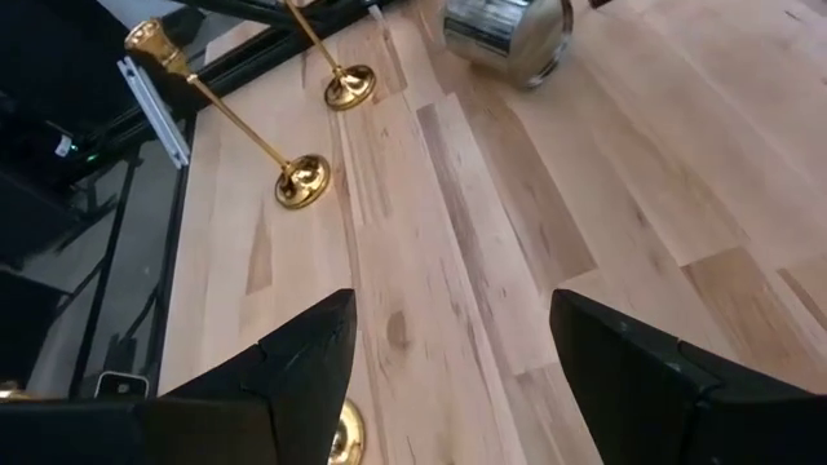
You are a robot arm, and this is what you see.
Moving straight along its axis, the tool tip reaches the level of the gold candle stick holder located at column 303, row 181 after 33 cm.
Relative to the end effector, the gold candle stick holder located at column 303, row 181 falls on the left.
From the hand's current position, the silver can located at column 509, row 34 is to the right.
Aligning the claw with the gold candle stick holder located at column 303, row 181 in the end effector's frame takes 13 cm left and 5 cm down.
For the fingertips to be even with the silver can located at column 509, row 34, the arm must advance 28 cm.
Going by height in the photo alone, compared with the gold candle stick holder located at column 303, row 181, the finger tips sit lower.
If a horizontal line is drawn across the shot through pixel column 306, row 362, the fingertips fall above it.
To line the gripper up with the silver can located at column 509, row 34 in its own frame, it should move 6 cm right and 9 cm up.
